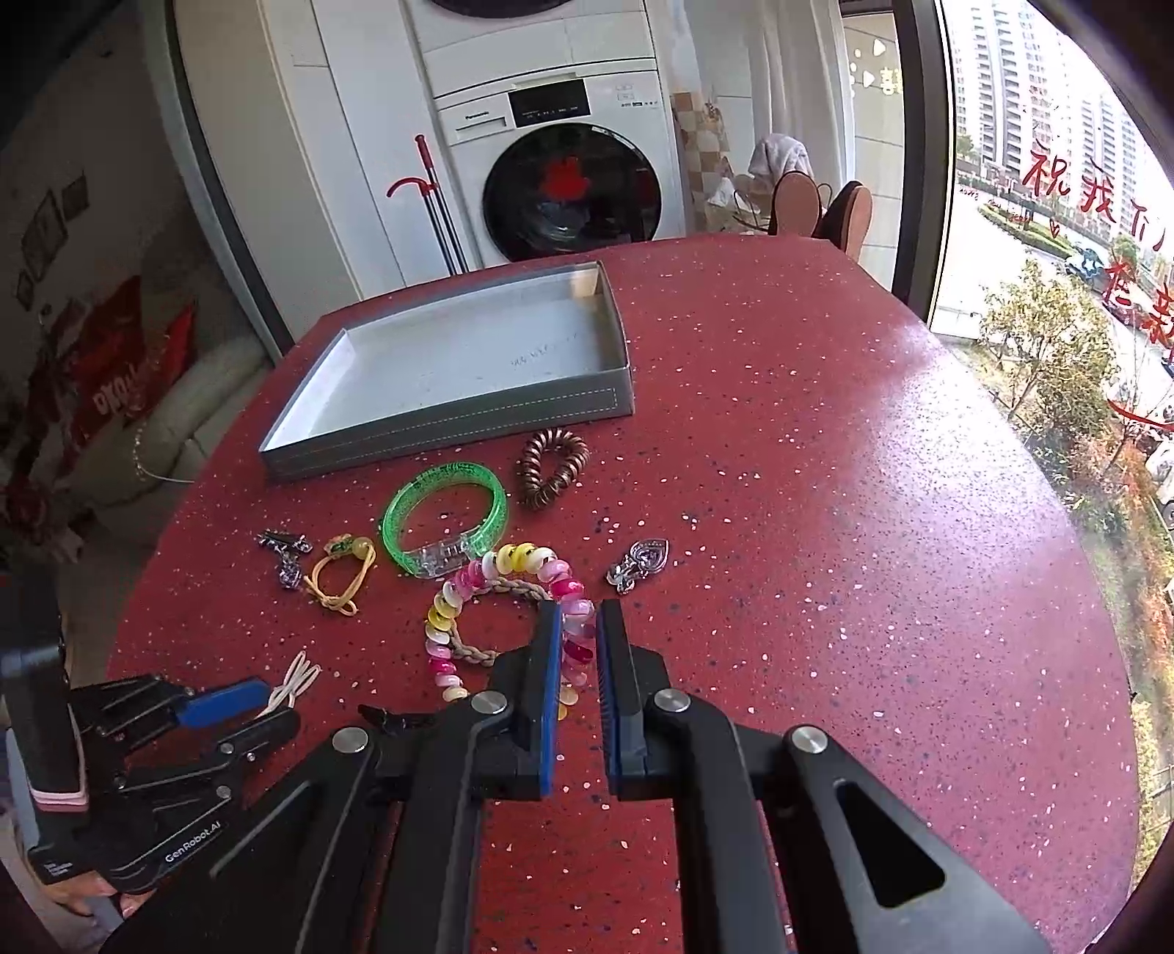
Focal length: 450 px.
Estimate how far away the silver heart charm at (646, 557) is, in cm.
21.9
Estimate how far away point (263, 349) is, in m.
1.052
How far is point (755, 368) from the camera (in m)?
0.303
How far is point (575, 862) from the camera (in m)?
0.131
